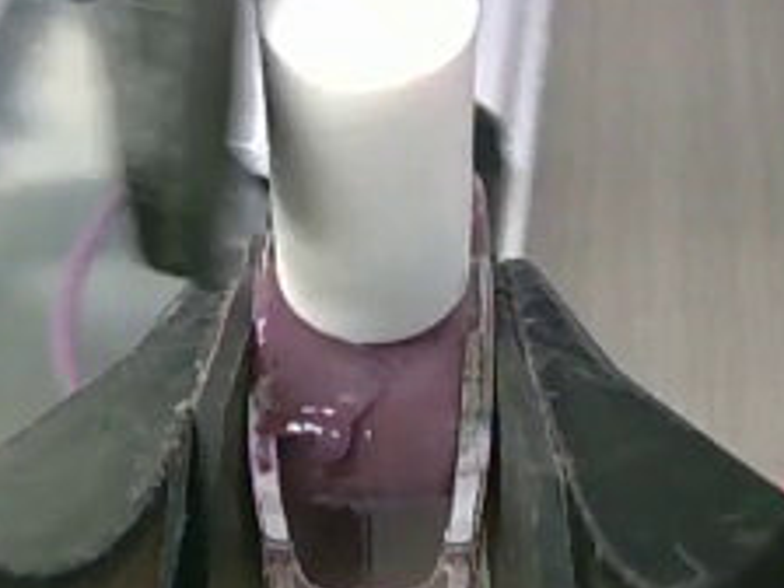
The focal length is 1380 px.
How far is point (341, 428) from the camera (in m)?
0.114
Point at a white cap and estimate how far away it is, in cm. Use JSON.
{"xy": [372, 8], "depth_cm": 9.8}
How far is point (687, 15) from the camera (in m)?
0.729
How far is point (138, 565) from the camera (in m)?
0.067
